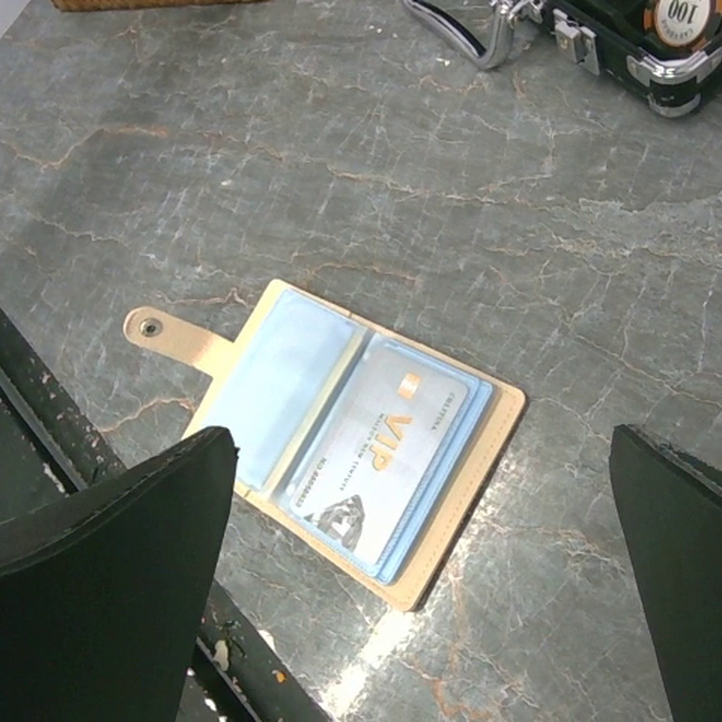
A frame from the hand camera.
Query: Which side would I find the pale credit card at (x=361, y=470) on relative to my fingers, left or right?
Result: Left.
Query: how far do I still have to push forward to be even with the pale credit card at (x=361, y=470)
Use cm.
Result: Around 6 centimeters.
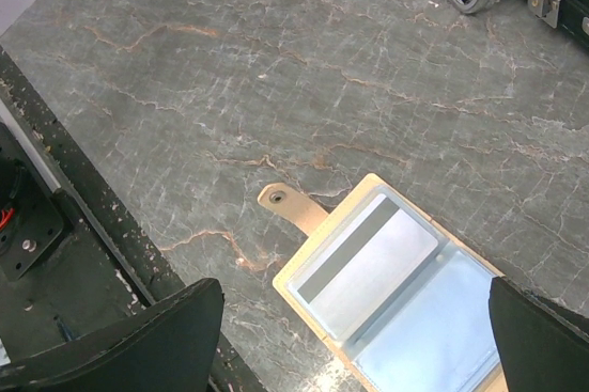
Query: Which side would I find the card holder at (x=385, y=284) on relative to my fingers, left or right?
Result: Right.
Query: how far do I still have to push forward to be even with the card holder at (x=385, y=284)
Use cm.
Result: Around 7 centimeters.
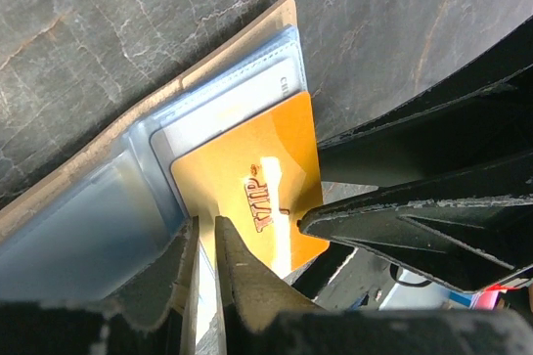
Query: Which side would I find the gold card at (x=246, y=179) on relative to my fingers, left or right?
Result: Right.
